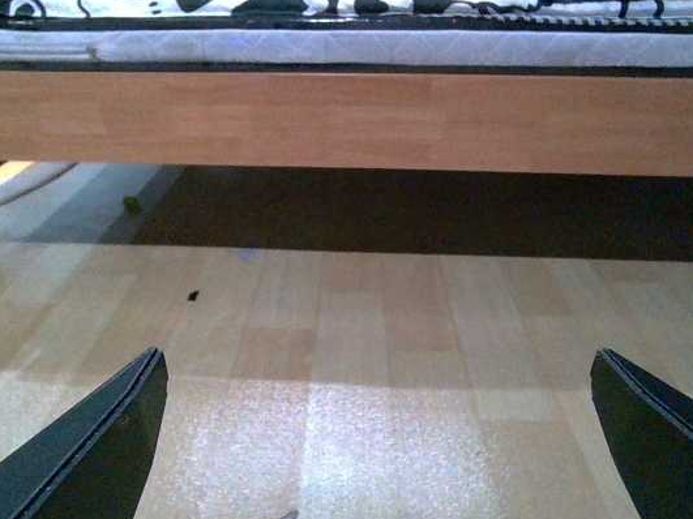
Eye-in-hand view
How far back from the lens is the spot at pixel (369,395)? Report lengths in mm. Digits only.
816

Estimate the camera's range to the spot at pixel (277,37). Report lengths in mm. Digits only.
856

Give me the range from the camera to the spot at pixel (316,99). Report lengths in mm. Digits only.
879

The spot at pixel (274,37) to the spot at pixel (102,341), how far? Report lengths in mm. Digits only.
606

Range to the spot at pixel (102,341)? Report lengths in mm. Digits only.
908

